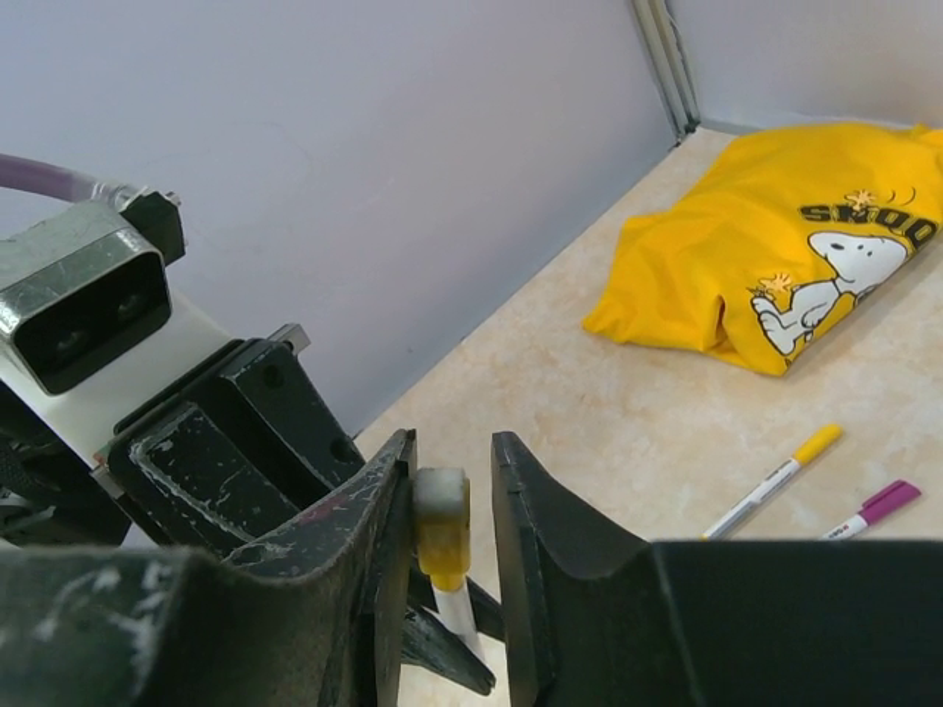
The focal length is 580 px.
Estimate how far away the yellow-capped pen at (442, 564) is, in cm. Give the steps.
Actual size: about 1.1 cm
Edge pixels: (421, 566), (469, 562)
Size in pixels = sqrt((469 - 421)^2 + (566 - 562)^2) = 48 px
Depth = focal length * actual size / size in pixels = 580 * 1.1 / 48 = 13.3 cm
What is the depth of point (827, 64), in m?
0.600
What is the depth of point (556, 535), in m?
0.080
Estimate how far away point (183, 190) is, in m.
0.600
